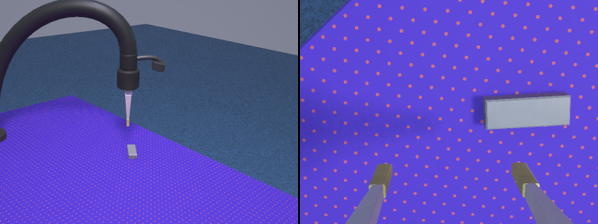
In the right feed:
Only counting the approach direction, the block is forward of the fingertip plane by 7 cm.
In this image, the block sits on the gripper's right.
